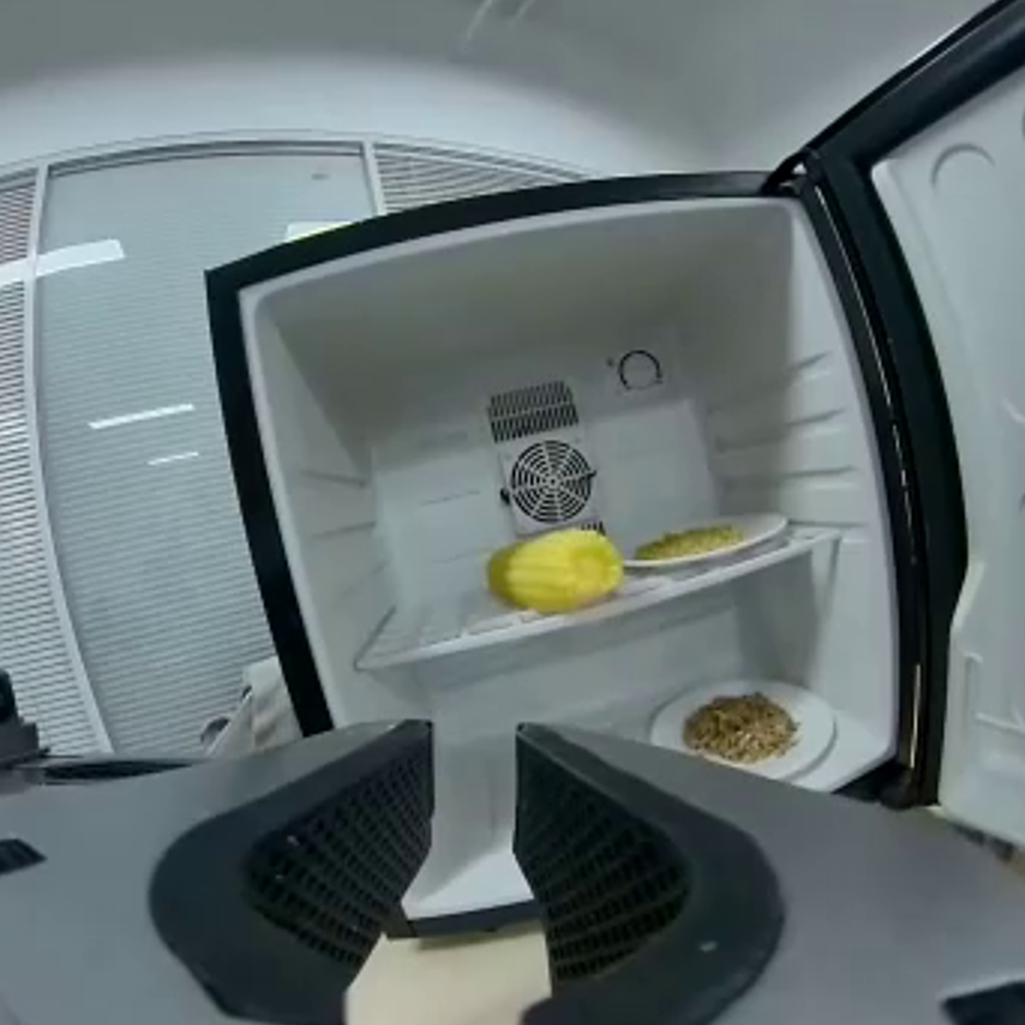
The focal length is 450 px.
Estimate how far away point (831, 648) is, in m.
0.302
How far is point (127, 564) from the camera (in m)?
1.003
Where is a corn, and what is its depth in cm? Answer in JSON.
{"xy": [570, 567], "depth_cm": 25.0}
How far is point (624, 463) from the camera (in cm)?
43.8
